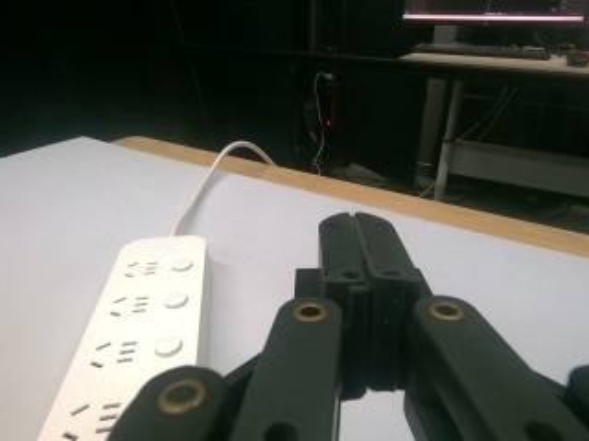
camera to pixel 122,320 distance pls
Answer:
0.256 metres
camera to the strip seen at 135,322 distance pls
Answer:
0.255 metres
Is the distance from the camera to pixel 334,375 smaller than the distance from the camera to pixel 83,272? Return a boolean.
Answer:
true
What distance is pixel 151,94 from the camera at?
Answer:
1.609 metres
